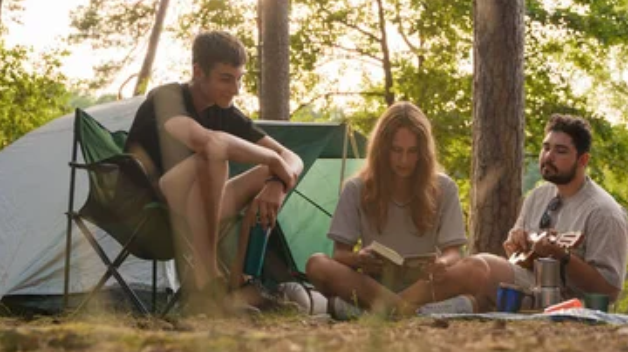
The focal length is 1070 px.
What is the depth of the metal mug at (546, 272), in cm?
449.6
